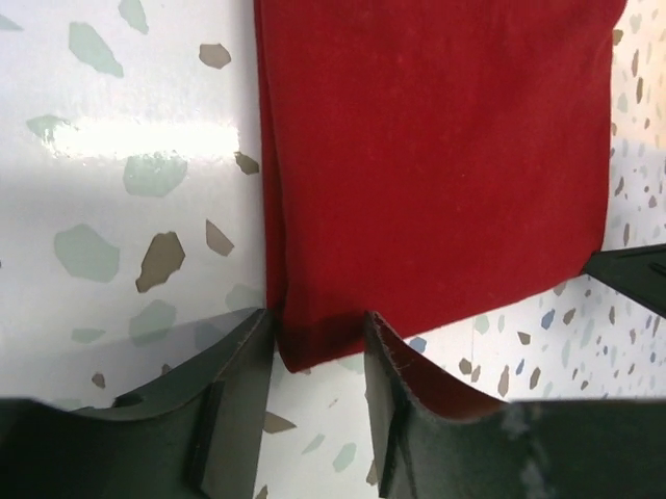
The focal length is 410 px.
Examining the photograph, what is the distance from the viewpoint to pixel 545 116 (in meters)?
0.22

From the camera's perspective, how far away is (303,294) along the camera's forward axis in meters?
0.15

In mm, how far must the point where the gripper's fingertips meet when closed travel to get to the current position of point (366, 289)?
29

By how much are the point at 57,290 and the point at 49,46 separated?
66 mm

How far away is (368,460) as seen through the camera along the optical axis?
0.636 feet

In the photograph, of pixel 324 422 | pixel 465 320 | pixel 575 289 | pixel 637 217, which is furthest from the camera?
pixel 637 217

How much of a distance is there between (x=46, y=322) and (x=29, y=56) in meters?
0.07

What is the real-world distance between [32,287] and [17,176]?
3.0 centimetres

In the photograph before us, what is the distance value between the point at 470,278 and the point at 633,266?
0.417 feet

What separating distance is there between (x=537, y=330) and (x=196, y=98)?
25.5cm

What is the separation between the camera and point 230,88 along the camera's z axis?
0.442 feet

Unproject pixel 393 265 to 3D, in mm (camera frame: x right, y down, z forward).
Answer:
(23, 5, 174)

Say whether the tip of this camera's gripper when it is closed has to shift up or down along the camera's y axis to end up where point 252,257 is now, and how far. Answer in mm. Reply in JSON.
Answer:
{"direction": "up", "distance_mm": 23}

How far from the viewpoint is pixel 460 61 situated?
0.18 metres

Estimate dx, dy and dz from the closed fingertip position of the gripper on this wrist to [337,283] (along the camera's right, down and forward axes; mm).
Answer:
(7, -13, 10)

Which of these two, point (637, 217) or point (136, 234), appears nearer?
point (136, 234)

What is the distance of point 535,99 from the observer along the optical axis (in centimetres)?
21.2

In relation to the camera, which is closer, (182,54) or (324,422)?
(182,54)

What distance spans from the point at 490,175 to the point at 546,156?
0.05 m

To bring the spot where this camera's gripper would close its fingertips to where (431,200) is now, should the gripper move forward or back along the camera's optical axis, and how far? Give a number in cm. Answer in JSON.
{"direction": "forward", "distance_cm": 3.3}

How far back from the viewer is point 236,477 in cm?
9.1

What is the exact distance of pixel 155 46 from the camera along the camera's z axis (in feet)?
0.39

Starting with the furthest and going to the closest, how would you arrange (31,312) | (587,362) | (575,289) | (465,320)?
(587,362) → (575,289) → (465,320) → (31,312)

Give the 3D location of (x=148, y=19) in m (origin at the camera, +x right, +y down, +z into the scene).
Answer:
(-0.056, -0.069, 0.118)

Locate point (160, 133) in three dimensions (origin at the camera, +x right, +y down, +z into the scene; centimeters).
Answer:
(-5.5, -3.7, 12.4)

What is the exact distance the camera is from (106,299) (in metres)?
0.12

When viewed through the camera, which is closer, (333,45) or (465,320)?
(333,45)
